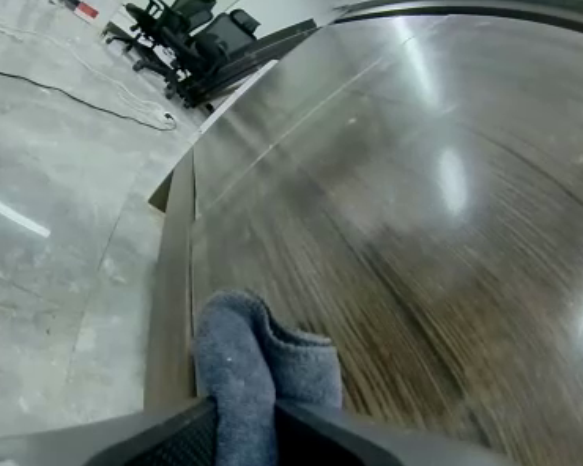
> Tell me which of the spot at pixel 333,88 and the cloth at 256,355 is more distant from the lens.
spot at pixel 333,88
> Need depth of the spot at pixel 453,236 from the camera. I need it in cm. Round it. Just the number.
10
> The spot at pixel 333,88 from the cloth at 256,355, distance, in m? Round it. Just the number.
0.30
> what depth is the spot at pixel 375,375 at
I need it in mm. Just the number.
83
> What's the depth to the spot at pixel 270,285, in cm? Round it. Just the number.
15
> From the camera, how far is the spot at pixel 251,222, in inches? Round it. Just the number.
8
